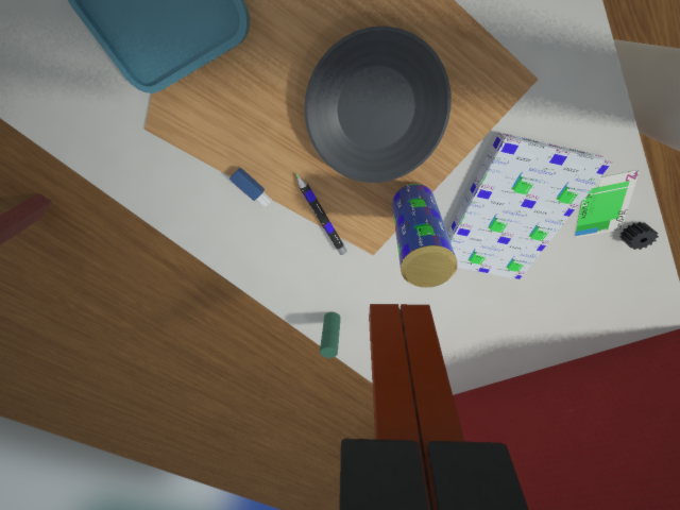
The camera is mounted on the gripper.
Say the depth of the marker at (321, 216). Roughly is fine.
~0.40 meters

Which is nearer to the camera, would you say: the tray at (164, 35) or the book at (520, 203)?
The tray

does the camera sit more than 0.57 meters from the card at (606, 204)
No

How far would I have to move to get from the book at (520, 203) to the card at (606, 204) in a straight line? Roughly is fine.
~0.11 meters

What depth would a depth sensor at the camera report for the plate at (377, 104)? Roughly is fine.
~0.32 meters

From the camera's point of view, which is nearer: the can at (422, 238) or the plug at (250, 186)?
The can

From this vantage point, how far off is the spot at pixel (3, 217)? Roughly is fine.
~1.18 meters

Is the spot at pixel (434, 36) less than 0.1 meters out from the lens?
No

